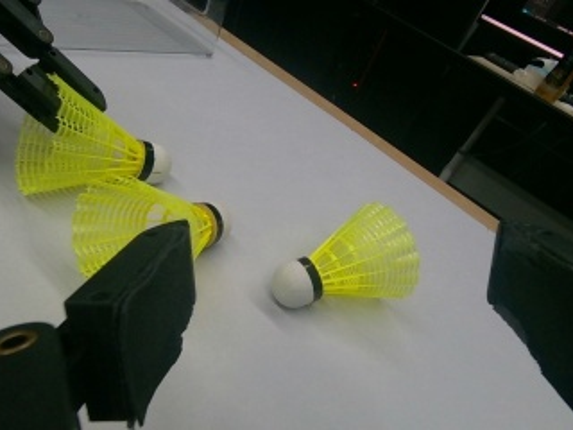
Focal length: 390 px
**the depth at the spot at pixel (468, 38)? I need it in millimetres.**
The depth is 1517 millimetres.

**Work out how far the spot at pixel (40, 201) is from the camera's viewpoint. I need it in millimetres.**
Roughly 219 millimetres from the viewpoint.

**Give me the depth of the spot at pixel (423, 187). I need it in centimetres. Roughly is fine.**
It's about 44 centimetres away.

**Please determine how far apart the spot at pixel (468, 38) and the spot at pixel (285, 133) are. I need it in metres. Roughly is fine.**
I'd say 1.47 metres.

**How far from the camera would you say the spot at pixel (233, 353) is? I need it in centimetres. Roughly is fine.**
Around 19 centimetres.

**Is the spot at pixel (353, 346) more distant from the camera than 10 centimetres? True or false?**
True.

